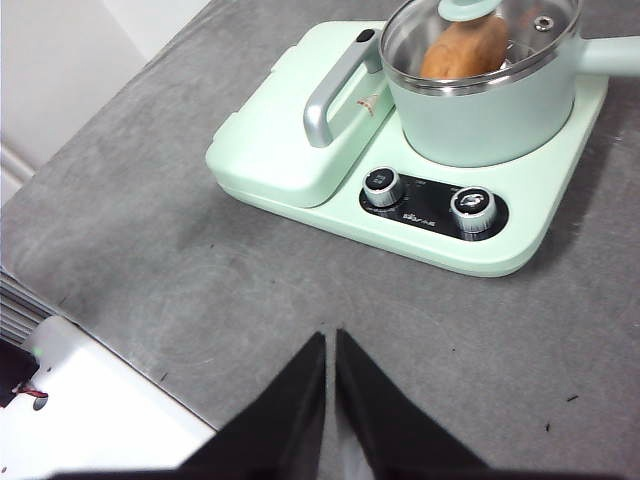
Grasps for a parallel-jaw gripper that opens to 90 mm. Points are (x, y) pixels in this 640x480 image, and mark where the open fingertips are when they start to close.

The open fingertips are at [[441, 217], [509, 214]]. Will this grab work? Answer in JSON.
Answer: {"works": true}

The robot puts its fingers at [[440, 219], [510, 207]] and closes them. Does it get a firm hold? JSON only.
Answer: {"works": true}

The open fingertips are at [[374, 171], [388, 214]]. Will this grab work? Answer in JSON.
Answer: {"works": true}

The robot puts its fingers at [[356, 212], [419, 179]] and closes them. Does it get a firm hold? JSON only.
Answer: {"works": false, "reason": "blocked"}

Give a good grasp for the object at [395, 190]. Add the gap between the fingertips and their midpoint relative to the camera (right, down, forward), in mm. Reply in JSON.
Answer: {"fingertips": [[374, 162], [403, 219]], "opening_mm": 79, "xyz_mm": [54, -44, 408]}

